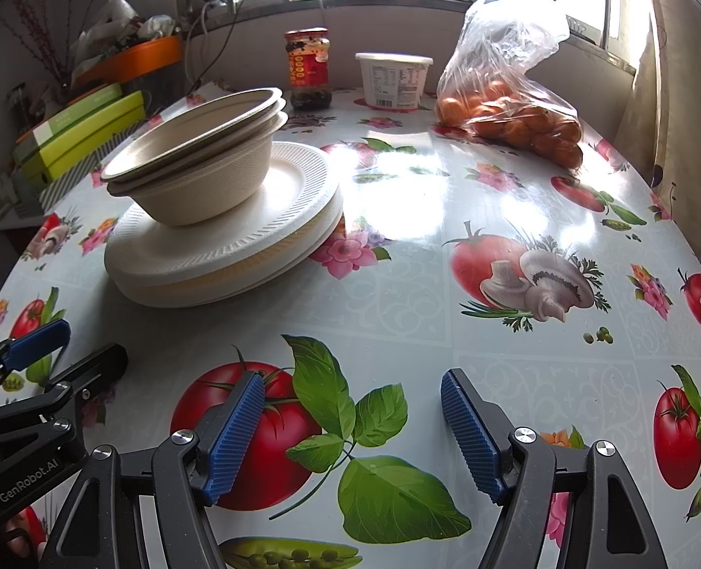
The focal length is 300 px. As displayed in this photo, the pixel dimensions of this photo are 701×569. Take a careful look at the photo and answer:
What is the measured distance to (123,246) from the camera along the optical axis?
6.43 inches

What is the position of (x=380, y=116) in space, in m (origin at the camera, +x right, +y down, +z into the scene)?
(0.042, -0.236, 0.376)

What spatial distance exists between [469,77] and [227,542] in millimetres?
476

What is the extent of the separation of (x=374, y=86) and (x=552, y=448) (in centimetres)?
47.0

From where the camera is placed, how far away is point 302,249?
15.6 centimetres

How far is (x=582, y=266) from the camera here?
6.64 inches

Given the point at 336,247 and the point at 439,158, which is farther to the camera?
the point at 439,158

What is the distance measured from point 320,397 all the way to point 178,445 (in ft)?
0.215

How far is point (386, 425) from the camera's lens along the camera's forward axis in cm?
11.1

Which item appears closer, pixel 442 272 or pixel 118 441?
pixel 118 441

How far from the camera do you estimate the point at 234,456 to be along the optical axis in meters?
0.078

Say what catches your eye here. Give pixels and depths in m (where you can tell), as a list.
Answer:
- white tub (393,81): 0.363 m
- curtain (670,111)

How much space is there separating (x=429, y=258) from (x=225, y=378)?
0.129 metres

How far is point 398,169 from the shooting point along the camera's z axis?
0.254m

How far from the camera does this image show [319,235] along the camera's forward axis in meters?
0.164

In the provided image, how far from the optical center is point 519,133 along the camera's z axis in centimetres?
29.7

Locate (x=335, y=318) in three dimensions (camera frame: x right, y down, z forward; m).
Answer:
(-0.007, 0.017, 0.147)

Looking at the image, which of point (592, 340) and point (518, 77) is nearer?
point (592, 340)
